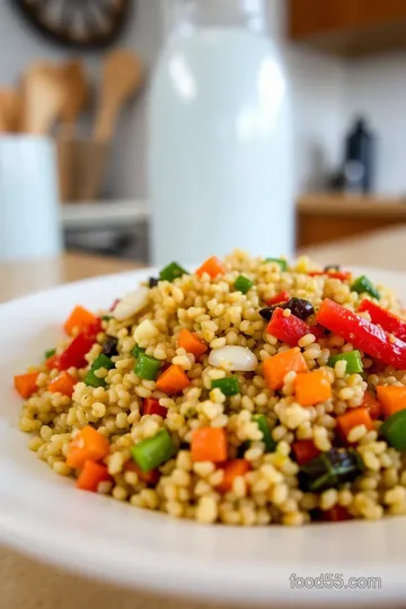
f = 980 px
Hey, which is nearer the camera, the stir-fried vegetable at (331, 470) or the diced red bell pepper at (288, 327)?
The stir-fried vegetable
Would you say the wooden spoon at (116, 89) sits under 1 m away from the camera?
No
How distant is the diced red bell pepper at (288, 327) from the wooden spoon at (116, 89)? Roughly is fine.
1.3 m
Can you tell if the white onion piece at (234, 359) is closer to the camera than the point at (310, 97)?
Yes
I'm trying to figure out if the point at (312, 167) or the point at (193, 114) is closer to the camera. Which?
The point at (193, 114)
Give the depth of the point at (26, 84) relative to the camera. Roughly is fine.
1.6 m
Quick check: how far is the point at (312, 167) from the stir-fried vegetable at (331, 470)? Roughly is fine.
1.6 m
